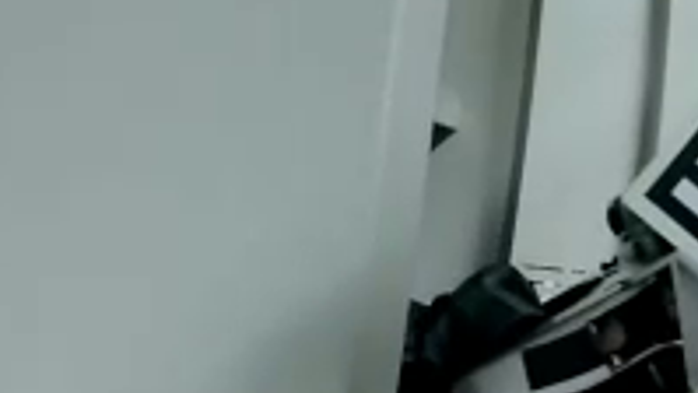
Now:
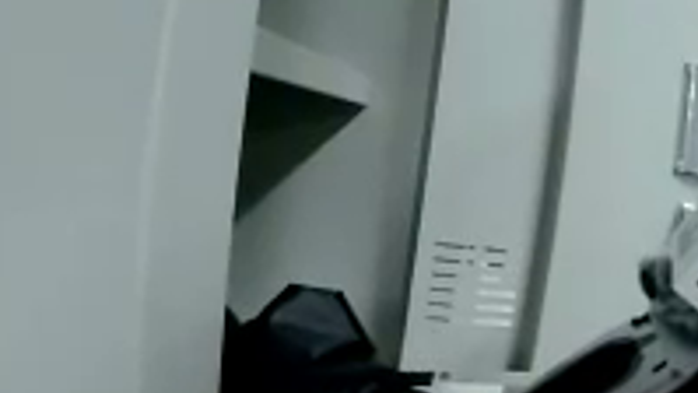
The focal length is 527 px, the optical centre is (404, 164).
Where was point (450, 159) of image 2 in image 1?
[540, 182]
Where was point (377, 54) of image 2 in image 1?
[467, 79]
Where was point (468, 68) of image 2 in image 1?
[557, 93]
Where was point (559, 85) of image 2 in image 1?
[645, 109]
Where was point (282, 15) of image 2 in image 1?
hidden
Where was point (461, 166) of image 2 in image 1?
[550, 189]
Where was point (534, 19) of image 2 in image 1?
[621, 44]
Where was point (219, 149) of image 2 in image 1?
[413, 186]
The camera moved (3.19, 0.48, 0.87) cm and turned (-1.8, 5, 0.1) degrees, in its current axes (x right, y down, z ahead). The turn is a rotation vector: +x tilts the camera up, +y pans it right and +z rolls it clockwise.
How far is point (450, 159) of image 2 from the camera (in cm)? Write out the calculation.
Match in image 1: (540, 182)
Lens distortion: small
With the camera's turn undone = (540, 182) rotated by (1.8, -5, -0.1) degrees = (492, 165)
Disparity in x = 492 - 450 = 42 px
Pixels from centre = 492 - 404 = 88 px
Depth = (focal length * move right - pixels from centre * move ahead) / disparity = (527 * 3.19 - 88 * 0.87) / 42 = (1681.13 - 76.56) / 42 = 1604.57 / 42 = 38.2 cm
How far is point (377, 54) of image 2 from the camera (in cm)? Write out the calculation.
Match in image 1: (467, 79)
Lens distortion: small
With the camera's turn undone = (467, 79) rotated by (1.8, -5, -0.1) degrees = (421, 62)
Disparity in x = 421 - 377 = 44 px
Pixels from centre = 421 - 404 = 17 px
Depth = (focal length * move right - pixels from centre * move ahead) / disparity = (527 * 3.19 - 17 * 0.87) / 44 = (1681.13 - 14.79) / 44 = 1666.34 / 44 = 37.9 cm
